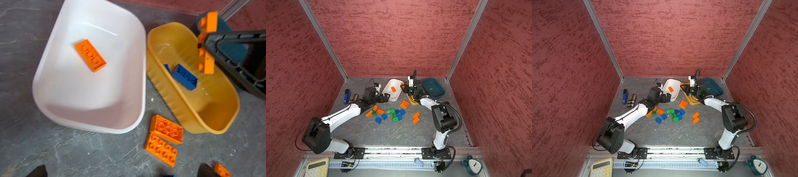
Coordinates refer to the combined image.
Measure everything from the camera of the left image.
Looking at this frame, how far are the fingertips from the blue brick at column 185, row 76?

About 33.1 centimetres from the blue brick at column 185, row 76.

